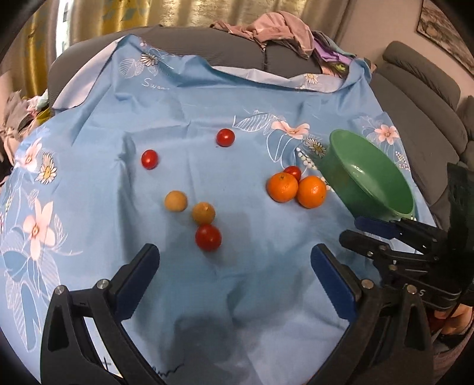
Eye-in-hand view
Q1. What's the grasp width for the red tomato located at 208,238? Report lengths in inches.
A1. 1.1 in, roughly.

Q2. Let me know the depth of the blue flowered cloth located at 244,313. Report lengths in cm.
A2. Around 12.7 cm.

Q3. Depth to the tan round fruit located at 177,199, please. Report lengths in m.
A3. It's about 0.200 m away.

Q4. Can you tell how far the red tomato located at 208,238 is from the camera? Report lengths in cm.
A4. Approximately 17.7 cm.

